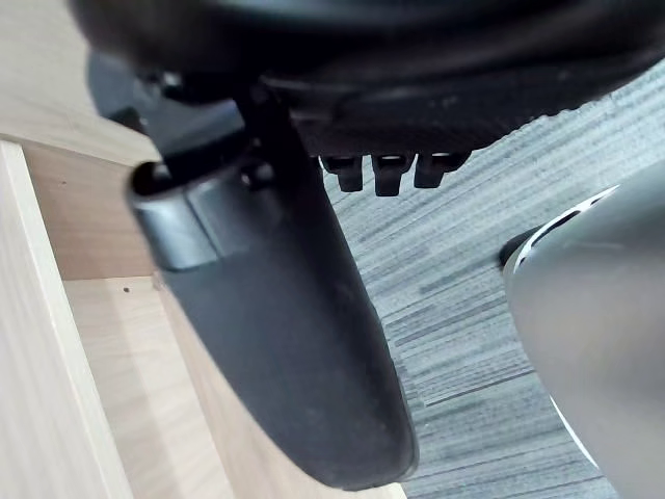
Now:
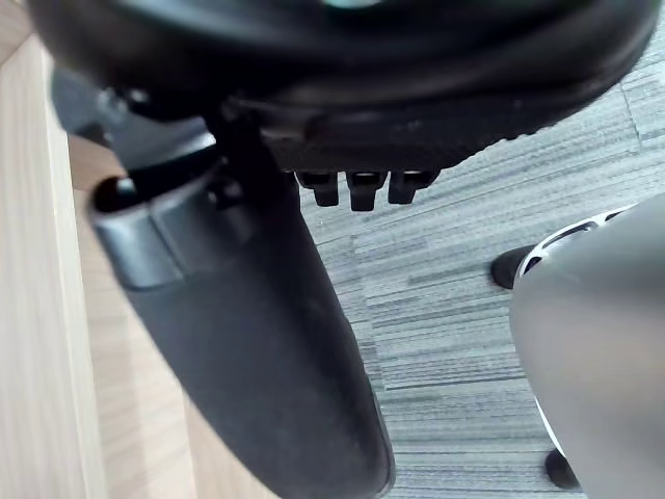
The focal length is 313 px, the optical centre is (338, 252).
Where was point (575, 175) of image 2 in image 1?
[558, 149]
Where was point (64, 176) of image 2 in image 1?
[50, 279]
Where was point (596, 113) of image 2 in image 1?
hidden
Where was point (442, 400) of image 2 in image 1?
[485, 405]
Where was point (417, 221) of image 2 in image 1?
[413, 230]
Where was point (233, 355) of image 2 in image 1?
on the gripper
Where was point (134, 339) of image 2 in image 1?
[155, 417]
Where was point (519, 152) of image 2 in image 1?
hidden
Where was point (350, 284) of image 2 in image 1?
hidden
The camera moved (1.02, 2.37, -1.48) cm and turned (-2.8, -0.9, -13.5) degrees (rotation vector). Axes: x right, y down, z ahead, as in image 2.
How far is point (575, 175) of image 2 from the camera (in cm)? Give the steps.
Match in image 1: (558, 149)
Lens distortion: small
Corrected for the turn = (558, 149) rotated by (2.8, 0.9, 13.5) degrees = (589, 187)
Parallax in x = 589 − 575 = 14 px
Pixels from centre = 589 − 338 = 251 px
Depth = (focal length × move right − pixels from centre × move ahead) ÷ parallax = (313 × 1.02 − 251 × (-1.48)) ÷ 14 = (319.26 − (-371.48)) ÷ 14 = 690.74 ÷ 14 = 49.3 cm
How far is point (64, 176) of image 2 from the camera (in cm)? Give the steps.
Match in image 1: (50, 279)
Lens distortion: small
Corrected for the turn = (50, 279) rotated by (2.8, 0.9, 13.5) degrees = (62, 197)
Parallax in y = 197 − 176 = 21 px
Pixels from centre = 197 − 252 = -55 px
Depth = (focal length × move down − pixels from centre × move ahead) ÷ parallax = (313 × 2.37 − (-55) × (-1.48)) ÷ 21 = (741.81 − 81.4) ÷ 21 = 660.41 ÷ 21 = 31.4 cm
